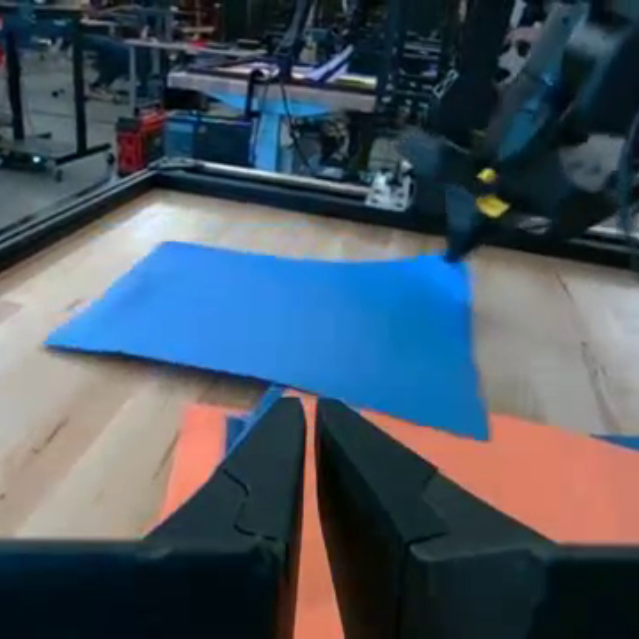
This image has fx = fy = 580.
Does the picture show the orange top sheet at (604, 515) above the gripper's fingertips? no
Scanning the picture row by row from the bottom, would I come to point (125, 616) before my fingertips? yes
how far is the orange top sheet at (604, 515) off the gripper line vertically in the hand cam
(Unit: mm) down 145
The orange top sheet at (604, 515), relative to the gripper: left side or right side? right
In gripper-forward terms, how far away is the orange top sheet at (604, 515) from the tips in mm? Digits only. 157
